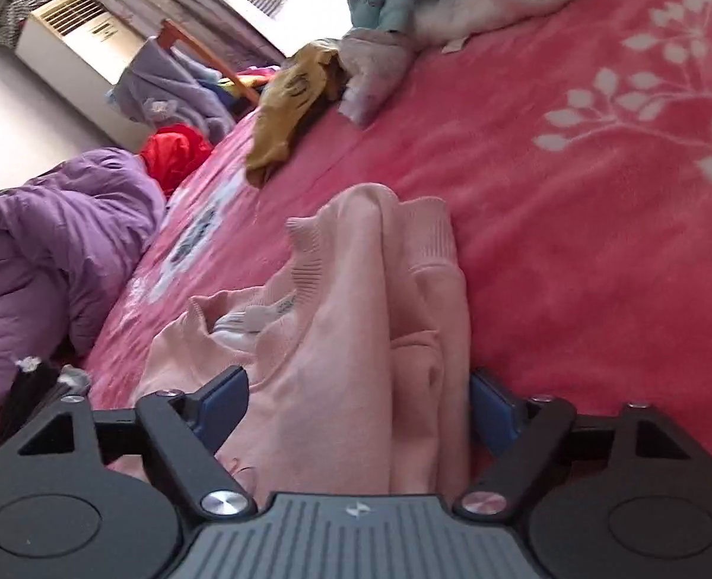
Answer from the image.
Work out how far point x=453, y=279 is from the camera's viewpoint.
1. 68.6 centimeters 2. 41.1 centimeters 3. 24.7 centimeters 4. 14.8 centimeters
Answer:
4. 14.8 centimeters
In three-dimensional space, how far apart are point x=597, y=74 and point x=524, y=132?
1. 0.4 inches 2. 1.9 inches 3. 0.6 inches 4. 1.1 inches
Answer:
2. 1.9 inches
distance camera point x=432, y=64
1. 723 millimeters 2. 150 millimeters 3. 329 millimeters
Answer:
3. 329 millimeters
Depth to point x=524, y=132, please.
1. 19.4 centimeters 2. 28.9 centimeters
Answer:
1. 19.4 centimeters
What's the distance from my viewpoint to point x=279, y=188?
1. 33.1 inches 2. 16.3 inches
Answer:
2. 16.3 inches
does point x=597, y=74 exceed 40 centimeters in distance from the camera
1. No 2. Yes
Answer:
1. No
